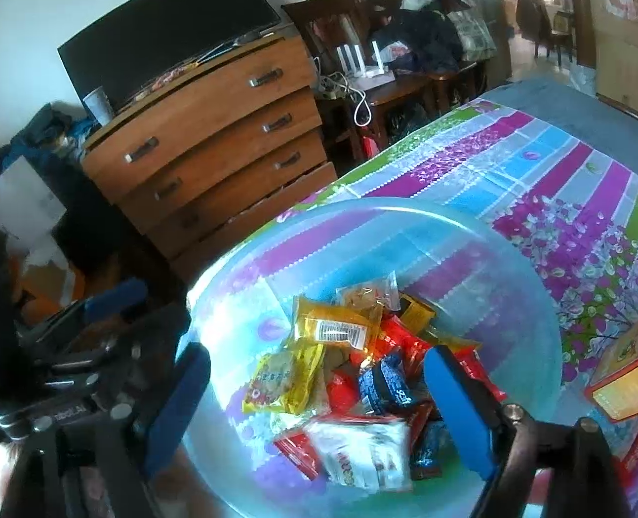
**Calculate the distance from the bowl located at column 417, row 234 to the point at column 264, row 72. Report lengths in m.**
0.740 meters

**Calculate the distance from the point at column 274, row 147 to the point at column 162, row 248. Report lengths in m.**
0.571 meters

**Calculate the distance from the point at column 461, row 299 to the point at column 386, row 345. Report lengths in m.**
0.135 meters

**Calculate the distance from the point at column 423, row 59 to the point at column 121, row 73. Report lengths in m.**
1.383 meters

